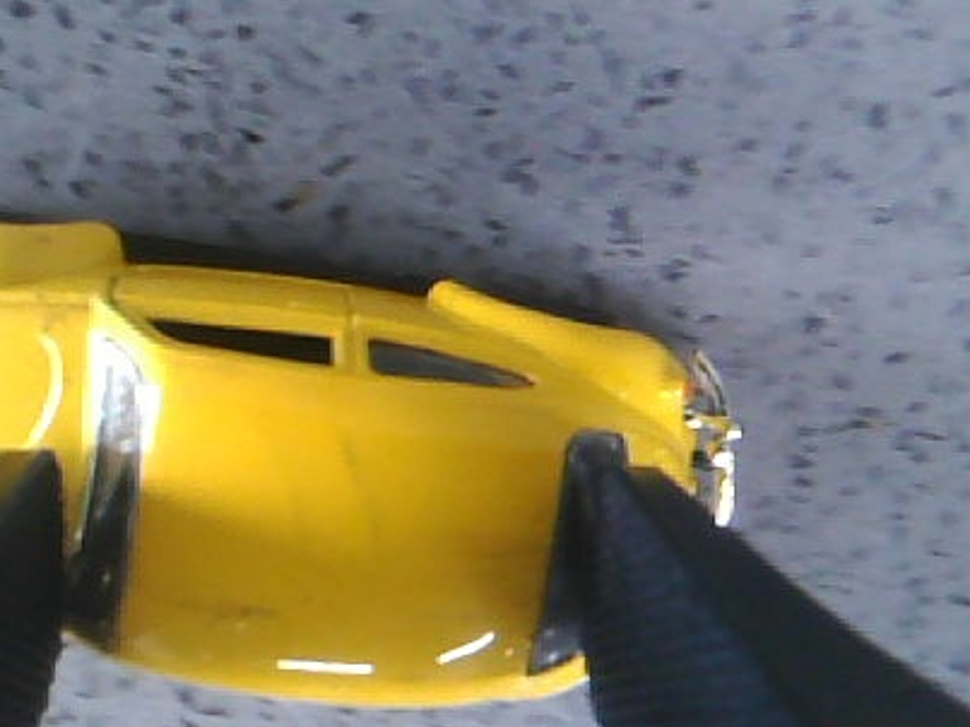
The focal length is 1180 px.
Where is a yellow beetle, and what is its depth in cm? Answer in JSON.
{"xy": [314, 468], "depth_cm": 10.8}
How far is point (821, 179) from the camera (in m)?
0.157
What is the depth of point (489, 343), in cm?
12.6
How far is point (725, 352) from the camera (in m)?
0.158
